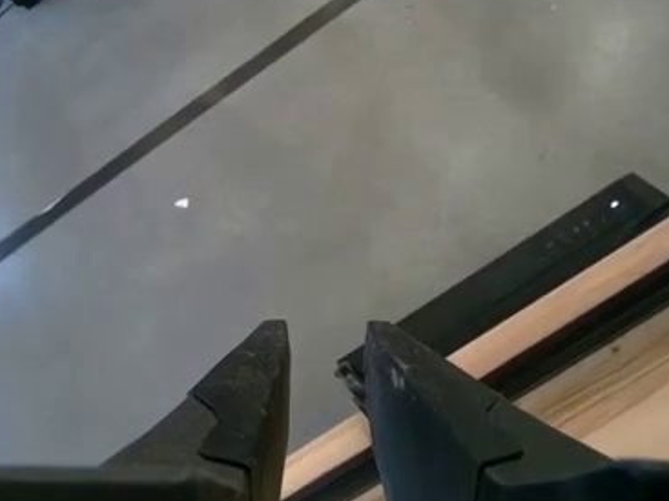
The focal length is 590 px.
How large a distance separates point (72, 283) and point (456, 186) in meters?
1.142

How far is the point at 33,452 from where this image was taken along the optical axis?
4.973 ft

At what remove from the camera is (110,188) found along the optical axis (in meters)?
1.821

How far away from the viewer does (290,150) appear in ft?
5.402

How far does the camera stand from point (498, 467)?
0.061 m

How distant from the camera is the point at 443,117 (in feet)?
5.029

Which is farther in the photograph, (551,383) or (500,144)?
(500,144)

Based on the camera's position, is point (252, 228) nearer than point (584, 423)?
No

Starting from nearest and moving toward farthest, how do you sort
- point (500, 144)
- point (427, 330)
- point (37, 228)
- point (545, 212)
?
point (427, 330) < point (545, 212) < point (500, 144) < point (37, 228)

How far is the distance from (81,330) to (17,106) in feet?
3.555

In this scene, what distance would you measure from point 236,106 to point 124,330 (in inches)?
29.37

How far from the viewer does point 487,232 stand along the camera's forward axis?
1.371 m

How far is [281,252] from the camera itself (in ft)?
5.000

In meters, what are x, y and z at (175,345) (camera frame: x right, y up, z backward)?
(-0.416, -0.247, -1.510)

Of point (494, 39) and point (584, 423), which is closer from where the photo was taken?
point (584, 423)

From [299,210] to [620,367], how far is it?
1.223 metres

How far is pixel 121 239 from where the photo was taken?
5.642ft

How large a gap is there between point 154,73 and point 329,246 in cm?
98.4

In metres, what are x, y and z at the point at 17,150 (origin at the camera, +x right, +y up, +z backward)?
(-1.168, 0.370, -2.063)

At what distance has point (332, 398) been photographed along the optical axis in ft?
4.352

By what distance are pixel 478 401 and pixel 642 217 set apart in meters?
0.757

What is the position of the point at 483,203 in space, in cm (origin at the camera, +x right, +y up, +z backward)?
(34.1, 11.0, -140.3)

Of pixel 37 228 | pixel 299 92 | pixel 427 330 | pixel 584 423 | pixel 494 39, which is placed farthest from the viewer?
pixel 37 228
